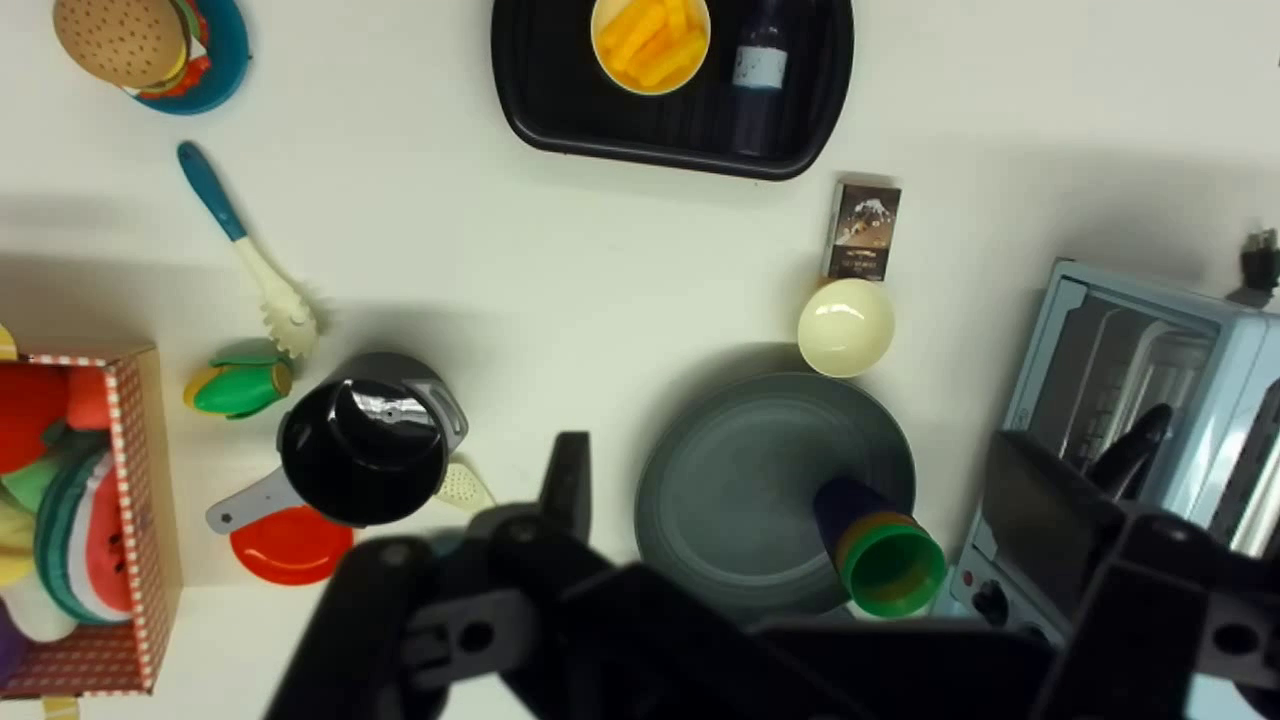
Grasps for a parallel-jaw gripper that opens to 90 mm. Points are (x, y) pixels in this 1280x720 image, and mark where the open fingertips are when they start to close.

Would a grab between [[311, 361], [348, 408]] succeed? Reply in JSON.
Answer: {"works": true}

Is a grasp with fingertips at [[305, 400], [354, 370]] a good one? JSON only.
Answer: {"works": false, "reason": "too_narrow"}

